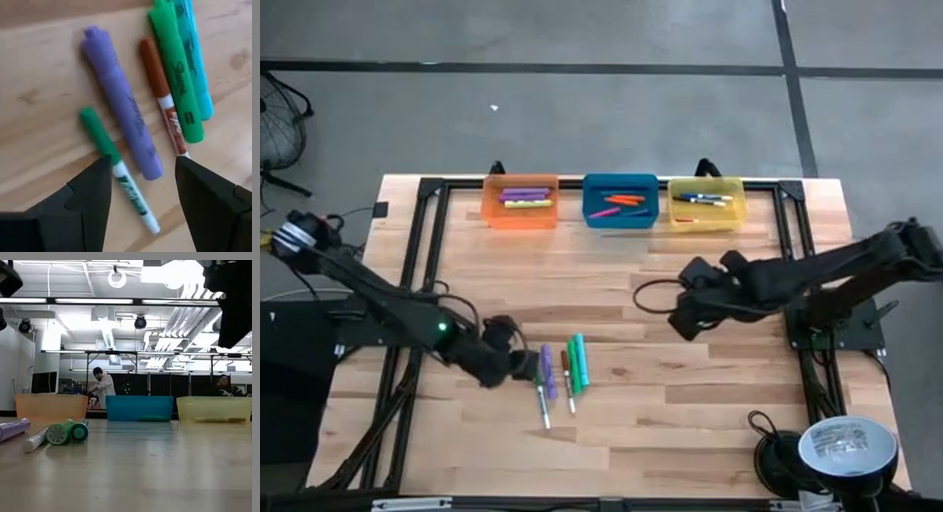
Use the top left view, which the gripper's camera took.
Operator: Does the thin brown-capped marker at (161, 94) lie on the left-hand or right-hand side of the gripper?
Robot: From what I can see, right.
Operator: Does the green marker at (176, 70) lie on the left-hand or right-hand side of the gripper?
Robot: From what I can see, right.
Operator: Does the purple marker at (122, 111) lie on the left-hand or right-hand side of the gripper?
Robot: From what I can see, left.
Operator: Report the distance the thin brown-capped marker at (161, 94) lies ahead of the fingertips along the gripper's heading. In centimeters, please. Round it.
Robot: The thin brown-capped marker at (161, 94): 8 cm.
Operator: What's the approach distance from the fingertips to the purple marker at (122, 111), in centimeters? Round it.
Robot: It's 6 cm.
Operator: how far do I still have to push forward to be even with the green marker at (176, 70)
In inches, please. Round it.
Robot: Approximately 3 in.
